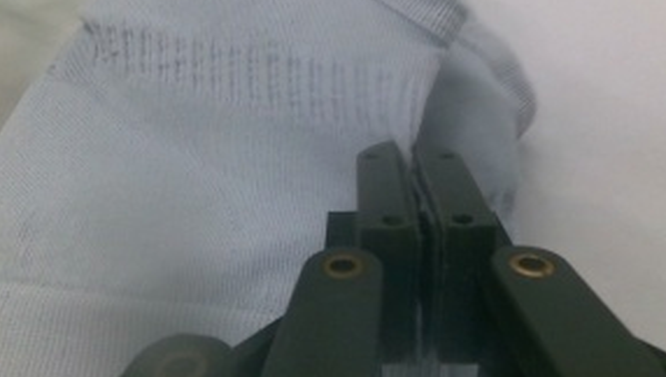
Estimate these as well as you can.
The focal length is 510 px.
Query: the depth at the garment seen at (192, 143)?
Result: 6.5 in, roughly.
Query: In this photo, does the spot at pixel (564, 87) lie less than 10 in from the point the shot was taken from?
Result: Yes.
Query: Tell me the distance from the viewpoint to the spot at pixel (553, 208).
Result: Approximately 6.1 in.
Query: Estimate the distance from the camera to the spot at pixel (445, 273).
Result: Somewhere near 3.2 in.
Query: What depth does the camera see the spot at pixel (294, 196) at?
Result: 5.9 in, roughly.
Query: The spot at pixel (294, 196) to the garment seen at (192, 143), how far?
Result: I'd say 1.6 in.
